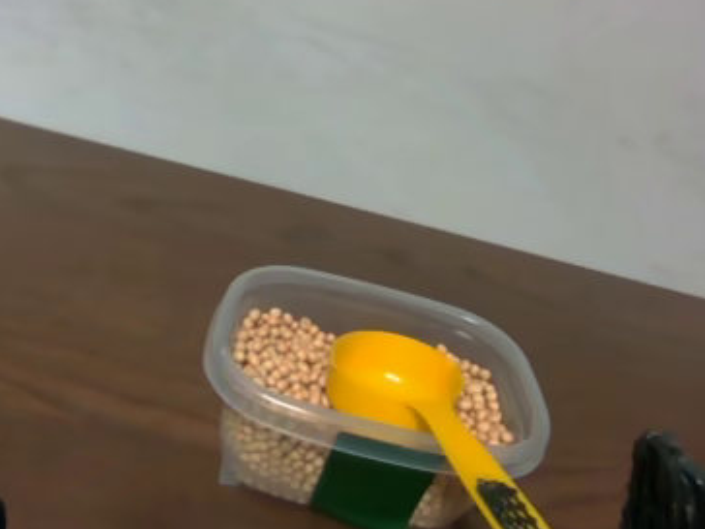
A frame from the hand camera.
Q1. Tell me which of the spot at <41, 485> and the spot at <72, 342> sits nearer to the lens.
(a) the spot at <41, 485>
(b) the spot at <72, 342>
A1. a

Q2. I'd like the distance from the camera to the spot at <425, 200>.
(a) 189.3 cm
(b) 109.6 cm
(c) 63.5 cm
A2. c

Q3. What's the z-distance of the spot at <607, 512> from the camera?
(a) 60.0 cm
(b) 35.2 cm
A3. b

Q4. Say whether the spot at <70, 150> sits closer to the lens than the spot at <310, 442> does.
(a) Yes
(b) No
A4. b

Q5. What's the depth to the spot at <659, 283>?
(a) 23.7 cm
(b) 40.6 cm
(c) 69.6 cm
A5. c

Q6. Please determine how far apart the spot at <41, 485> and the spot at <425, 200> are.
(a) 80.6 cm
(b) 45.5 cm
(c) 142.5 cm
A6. b

